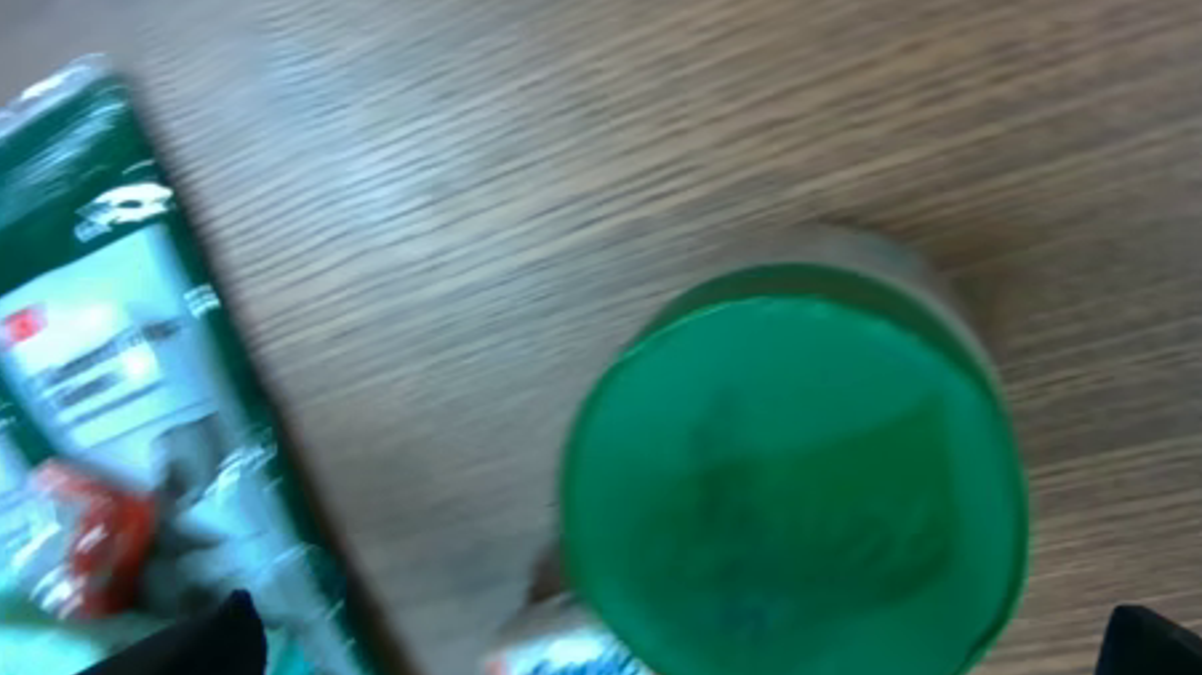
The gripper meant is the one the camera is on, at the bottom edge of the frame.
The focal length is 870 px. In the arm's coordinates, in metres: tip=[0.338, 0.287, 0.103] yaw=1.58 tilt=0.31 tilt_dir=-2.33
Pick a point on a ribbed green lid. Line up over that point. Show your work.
Ribbed green lid: pixel (798, 481)
Spot straight below the gripper: (722, 538)
Gap right in the picture ≈ 0.010 m
Gap up in the picture ≈ 0.009 m
Picture right, in the arm's axes = (cos(yaw), sin(yaw)) = (cos(1.58), sin(1.58)) = (-0.009, 1.000)
Picture up, in the arm's axes = (-sin(yaw), cos(yaw)) = (-1.000, -0.009)
Move = gap right · picture right + gap up · picture up = 0.010 · (-0.009, 1.000) + 0.009 · (-1.000, -0.009) = (-0.009, 0.010) m
Goal = tip + move = (0.338, 0.287) + (-0.009, 0.010) = (0.329, 0.297) m
Distance to move = √((-0.009)² + 0.010²) = 0.013 m
Lined up before moving (within 0.02 m)? 0.013 < 0.02, so yes
